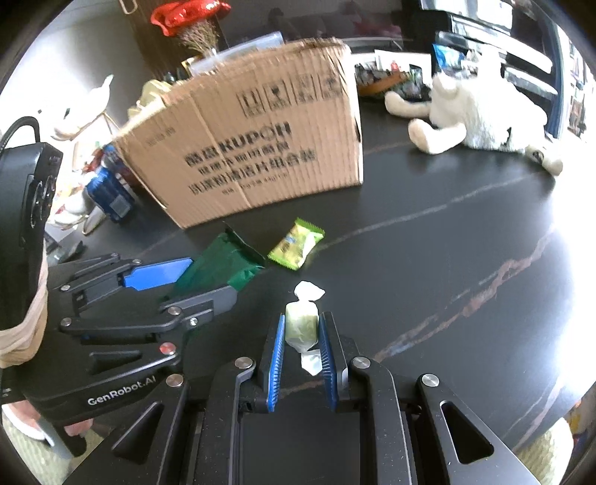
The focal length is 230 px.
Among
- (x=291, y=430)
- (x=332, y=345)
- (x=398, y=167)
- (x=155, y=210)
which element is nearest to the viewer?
(x=332, y=345)

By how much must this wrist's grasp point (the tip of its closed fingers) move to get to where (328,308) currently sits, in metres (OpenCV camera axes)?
(0.020, 0.004, 0.049)

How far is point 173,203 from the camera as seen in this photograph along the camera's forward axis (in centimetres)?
23.1

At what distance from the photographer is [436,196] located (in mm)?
213

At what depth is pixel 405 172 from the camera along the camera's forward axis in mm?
241

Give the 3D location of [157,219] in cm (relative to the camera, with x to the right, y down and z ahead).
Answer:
(-22.6, -5.9, 30.6)

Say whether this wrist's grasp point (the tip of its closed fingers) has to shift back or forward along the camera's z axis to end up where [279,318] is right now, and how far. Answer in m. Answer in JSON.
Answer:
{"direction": "back", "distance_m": 0.021}

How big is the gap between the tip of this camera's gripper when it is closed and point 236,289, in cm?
5.0

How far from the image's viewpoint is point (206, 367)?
171 millimetres

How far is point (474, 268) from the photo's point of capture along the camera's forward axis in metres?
0.164

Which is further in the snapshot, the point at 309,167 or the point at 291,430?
the point at 309,167

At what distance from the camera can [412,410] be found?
0.058 m

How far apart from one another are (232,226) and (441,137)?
286mm

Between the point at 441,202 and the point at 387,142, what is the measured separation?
0.130 m

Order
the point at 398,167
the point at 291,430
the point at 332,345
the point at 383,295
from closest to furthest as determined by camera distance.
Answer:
the point at 332,345 → the point at 291,430 → the point at 383,295 → the point at 398,167

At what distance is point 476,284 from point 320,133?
7.61 inches

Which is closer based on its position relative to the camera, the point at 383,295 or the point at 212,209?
the point at 383,295

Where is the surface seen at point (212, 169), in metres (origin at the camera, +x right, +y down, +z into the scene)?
(-0.088, -0.087, 0.204)

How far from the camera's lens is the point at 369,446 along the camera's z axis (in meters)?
0.041

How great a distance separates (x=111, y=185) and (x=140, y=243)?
14.6 cm

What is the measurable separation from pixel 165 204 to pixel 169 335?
7.83 inches

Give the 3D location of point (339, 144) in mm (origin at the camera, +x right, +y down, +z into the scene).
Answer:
(36, -106, 197)

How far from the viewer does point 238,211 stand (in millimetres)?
259

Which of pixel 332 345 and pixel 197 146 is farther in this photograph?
pixel 197 146

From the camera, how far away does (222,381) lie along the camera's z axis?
65 mm

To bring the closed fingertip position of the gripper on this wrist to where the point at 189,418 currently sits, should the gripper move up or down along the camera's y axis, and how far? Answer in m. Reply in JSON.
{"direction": "down", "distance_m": 0.017}

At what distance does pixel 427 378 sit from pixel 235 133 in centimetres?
21.4
